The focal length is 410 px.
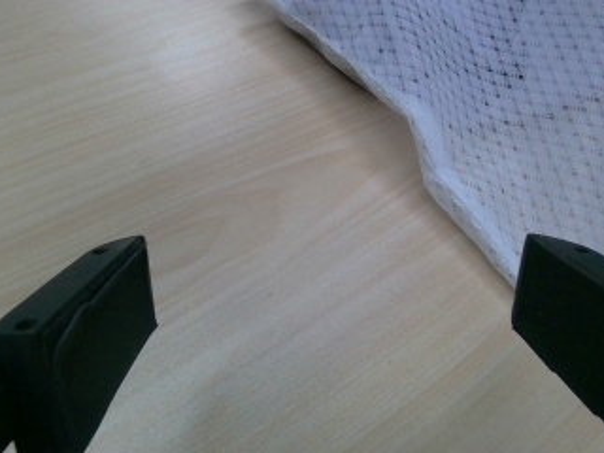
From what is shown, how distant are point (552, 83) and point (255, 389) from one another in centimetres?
21.2

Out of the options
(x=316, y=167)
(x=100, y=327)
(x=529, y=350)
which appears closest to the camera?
(x=100, y=327)

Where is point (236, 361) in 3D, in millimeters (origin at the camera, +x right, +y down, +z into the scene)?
(-25, 52, 158)

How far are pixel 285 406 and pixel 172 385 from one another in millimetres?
43

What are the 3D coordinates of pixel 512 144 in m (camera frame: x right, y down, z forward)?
(0.107, -0.042, 0.210)

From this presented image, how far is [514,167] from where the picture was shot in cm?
20.5

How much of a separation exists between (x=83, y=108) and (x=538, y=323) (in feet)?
0.735

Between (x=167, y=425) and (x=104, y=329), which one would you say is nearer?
(x=104, y=329)

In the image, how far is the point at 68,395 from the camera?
0.204 feet

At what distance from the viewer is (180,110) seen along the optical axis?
220 millimetres

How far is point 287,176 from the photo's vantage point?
20.5 cm

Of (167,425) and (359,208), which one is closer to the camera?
(167,425)

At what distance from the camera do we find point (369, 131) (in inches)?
8.88

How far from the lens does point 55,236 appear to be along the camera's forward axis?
0.577ft

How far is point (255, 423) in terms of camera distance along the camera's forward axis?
14.8 cm

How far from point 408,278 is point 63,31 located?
24.5 cm

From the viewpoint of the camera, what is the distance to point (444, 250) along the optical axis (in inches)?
7.56

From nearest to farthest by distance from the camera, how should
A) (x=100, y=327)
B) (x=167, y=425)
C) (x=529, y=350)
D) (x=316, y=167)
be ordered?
(x=100, y=327), (x=167, y=425), (x=529, y=350), (x=316, y=167)

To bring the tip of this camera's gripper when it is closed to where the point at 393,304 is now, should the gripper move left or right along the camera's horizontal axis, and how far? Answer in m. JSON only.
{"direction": "right", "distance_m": 0.032}

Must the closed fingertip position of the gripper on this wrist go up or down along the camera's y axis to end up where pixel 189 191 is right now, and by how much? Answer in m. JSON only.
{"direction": "up", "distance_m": 0.024}

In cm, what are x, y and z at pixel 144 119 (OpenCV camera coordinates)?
(-8.3, -5.6, 21.4)

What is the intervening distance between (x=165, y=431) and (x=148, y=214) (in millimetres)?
92

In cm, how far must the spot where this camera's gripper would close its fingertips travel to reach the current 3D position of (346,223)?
8.2

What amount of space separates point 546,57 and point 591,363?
0.201m

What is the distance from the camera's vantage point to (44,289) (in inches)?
2.74

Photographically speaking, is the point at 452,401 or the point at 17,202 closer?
the point at 452,401

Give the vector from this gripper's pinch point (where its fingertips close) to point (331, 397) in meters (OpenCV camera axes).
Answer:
(0.004, 0.057, 0.042)
